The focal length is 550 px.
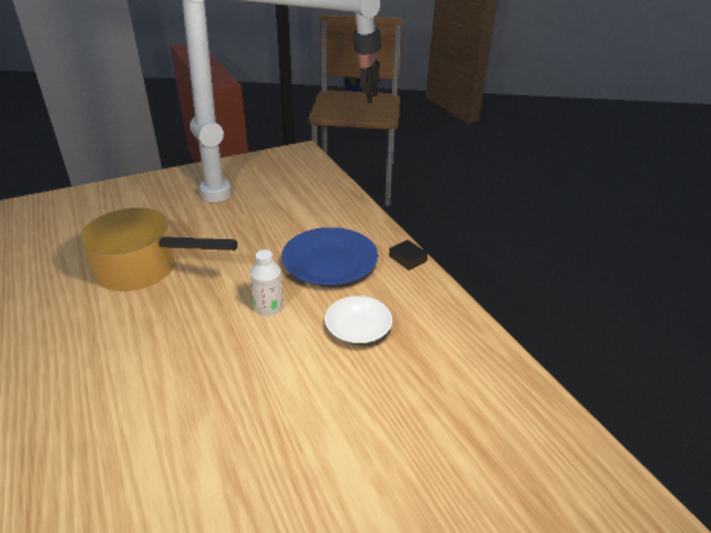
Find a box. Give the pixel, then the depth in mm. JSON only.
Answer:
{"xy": [408, 255], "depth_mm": 1185}

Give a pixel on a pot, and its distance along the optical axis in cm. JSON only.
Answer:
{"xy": [131, 236], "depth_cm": 122.0}

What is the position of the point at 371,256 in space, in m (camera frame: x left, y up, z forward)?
(-0.034, 0.022, 1.190)

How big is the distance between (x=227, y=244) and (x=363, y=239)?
1.066ft

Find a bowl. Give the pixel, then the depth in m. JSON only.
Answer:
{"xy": [359, 319], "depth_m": 1.055}

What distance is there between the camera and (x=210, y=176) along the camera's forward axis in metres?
1.356

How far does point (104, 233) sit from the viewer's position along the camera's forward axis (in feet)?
3.863

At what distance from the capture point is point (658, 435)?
1.805 m

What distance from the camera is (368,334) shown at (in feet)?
3.357

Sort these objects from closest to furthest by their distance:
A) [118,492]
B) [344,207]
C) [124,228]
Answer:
[118,492], [124,228], [344,207]

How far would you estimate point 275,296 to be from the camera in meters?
1.040

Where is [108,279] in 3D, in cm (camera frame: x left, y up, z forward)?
(49.2, -2.6, 109.5)

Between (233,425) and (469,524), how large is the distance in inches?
14.72

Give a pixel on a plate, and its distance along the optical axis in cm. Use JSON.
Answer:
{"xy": [330, 256], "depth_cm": 121.1}

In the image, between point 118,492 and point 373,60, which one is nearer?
point 118,492

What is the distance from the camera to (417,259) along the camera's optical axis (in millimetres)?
1181

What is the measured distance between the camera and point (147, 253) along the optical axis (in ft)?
3.552

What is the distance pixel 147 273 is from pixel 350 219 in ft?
1.581

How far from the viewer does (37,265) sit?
3.845 ft

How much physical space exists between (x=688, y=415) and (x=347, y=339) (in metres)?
1.468
